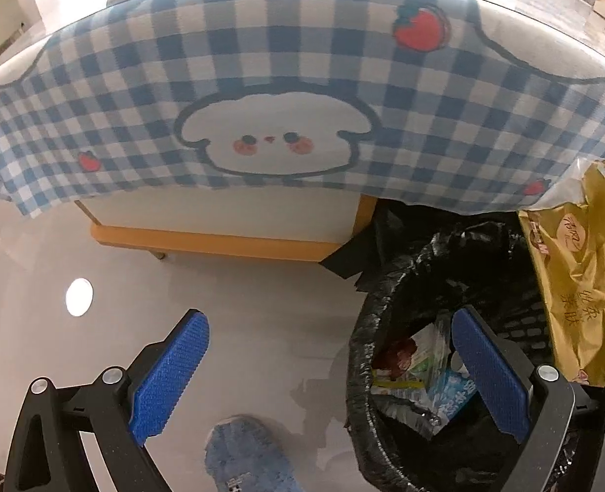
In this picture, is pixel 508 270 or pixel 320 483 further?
pixel 320 483

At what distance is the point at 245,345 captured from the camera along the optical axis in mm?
479

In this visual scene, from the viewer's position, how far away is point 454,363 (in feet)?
1.302

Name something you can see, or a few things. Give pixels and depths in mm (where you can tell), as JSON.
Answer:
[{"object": "blue slipper", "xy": [258, 469], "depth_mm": 343}, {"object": "blue checked cloth", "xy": [282, 78], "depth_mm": 138}, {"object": "bin", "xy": [366, 399], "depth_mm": 202}, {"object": "wrapper", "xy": [598, 280]}]

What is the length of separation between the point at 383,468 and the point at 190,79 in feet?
0.927

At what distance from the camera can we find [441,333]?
0.423 meters

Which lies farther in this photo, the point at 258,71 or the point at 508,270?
the point at 508,270

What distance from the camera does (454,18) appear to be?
0.093 m

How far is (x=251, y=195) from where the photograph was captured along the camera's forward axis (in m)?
0.295

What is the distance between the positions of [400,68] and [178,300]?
1.683ft

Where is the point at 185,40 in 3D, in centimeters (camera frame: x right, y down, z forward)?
(-6.0, -10.0, 11.7)

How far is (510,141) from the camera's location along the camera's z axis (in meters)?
0.147

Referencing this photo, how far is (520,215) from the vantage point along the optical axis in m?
0.171

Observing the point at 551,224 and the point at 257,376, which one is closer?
the point at 551,224

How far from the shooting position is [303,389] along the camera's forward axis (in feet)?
1.453

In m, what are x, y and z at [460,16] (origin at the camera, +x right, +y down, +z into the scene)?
(0.068, -0.101, 0.092)

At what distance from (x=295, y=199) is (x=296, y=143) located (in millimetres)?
116

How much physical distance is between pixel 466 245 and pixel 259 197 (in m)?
0.207
